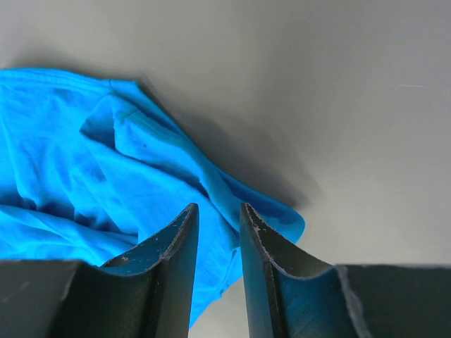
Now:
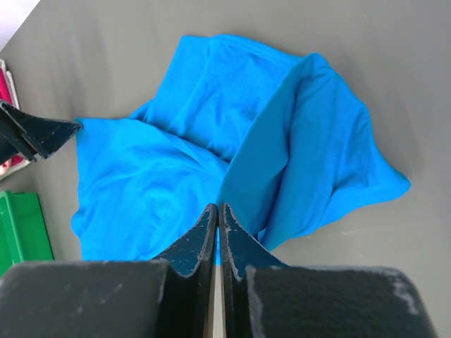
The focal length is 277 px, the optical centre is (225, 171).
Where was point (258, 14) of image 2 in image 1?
[36, 21]
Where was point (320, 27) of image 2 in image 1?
[122, 23]
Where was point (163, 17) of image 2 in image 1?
out of view
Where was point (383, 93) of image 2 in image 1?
[242, 106]
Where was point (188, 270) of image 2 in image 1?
on the gripper
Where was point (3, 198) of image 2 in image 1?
out of view
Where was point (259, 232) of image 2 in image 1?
hidden
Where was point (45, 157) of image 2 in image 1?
out of view
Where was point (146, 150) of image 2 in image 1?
[15, 232]
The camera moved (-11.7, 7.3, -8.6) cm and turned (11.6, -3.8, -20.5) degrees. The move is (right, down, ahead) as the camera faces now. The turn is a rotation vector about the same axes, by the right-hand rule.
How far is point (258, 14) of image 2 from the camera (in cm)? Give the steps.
In image 1: (36, 21)
Lens distortion: small
Corrected for the turn = (36, 21) rotated by (-11.6, 3.8, 20.5) degrees = (124, 45)
Shift in x = 124 − 258 = -134 px
Pixels from centre = 124 − 225 = -101 px
Depth = (focal length × move right − pixels from centre × move ahead) ÷ shift = (277 × (-11.7) − (-101) × (-8.6)) ÷ (-134) = (-3240.9 − 868.6) ÷ (-134) = -4109.5 ÷ (-134) = 30.7 cm
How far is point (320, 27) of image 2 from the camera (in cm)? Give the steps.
In image 1: (122, 23)
Lens distortion: small
Corrected for the turn = (122, 23) rotated by (-11.6, 3.8, 20.5) degrees = (193, 69)
Shift in x = 193 − 320 = -127 px
Pixels from centre = 193 − 225 = -32 px
Depth = (focal length × move right − pixels from centre × move ahead) ÷ shift = (277 × (-11.7) − (-32) × (-8.6)) ÷ (-127) = (-3240.9 − 275.2) ÷ (-127) = -3516.1 ÷ (-127) = 27.7 cm
